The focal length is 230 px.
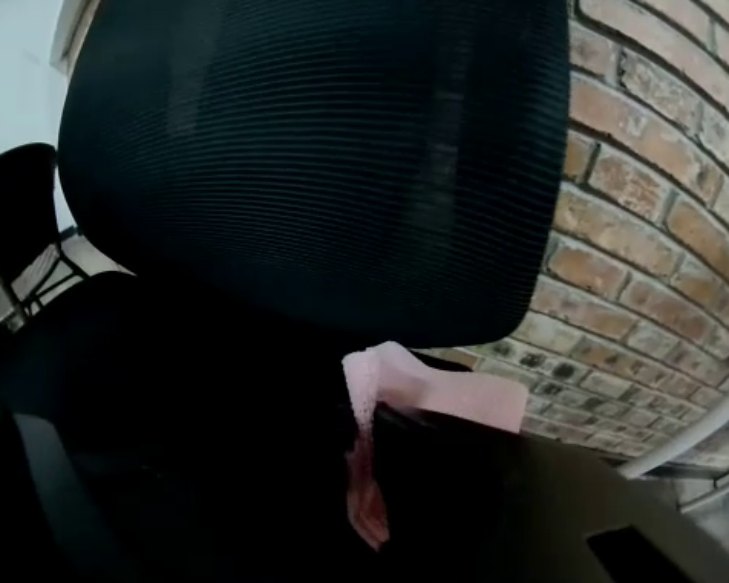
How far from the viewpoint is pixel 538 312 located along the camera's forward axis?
0.993ft

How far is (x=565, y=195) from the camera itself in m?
0.207

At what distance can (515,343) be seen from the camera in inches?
13.71

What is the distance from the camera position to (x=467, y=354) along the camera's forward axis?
40.0 centimetres

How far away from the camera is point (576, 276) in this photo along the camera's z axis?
250 millimetres

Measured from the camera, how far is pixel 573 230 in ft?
0.734
